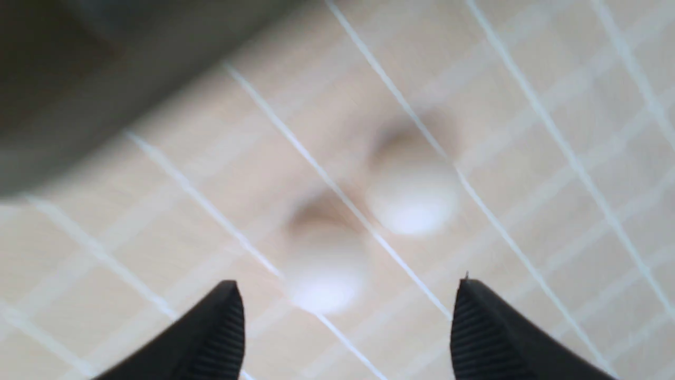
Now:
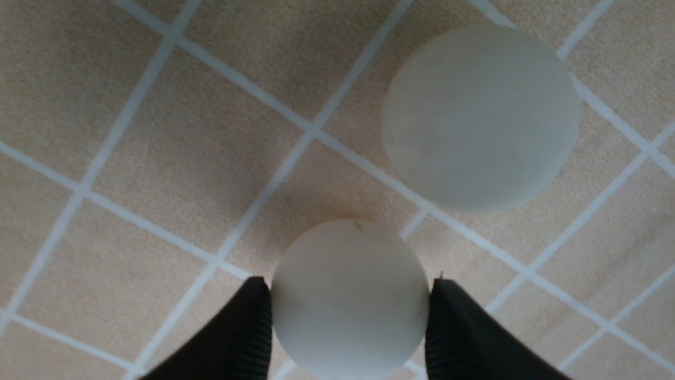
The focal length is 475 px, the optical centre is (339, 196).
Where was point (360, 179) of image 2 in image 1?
[346, 211]
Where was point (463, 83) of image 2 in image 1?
[415, 173]
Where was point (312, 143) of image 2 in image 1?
[325, 185]
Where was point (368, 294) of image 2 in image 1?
[346, 270]
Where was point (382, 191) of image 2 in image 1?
[356, 221]
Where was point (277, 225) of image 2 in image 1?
[291, 228]
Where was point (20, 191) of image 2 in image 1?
[147, 175]
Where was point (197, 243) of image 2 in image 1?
[241, 229]
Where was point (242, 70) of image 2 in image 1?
[299, 138]
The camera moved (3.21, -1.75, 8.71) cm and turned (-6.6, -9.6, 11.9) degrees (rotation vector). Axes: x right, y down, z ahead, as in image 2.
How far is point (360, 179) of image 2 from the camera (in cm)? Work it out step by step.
Same point in image 1: (346, 211)
Lens distortion: small
With the camera's turn undone = (346, 211) rotated by (6.6, 9.6, -11.9) degrees = (423, 146)
Shift in x = 423 - 360 = 63 px
Pixels from centre = 423 - 339 = 84 px
Depth = (focal length * move right - pixels from centre * move ahead) / shift = (475 * 3.21 - 84 * 8.71) / 63 = (1524.75 - 731.64) / 63 = 793.11 / 63 = 12.6 cm
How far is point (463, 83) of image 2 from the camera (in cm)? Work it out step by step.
Same point in image 1: (415, 173)
Lens distortion: small
With the camera's turn undone = (415, 173) rotated by (6.6, 9.6, -11.9) degrees = (488, 91)
Shift in x = 488 - 463 = 25 px
Pixels from centre = 488 - 339 = 149 px
Depth = (focal length * move right - pixels from centre * move ahead) / shift = (475 * 3.21 - 149 * 8.71) / 25 = (1524.75 - 1297.79) / 25 = 226.96 / 25 = 9.1 cm
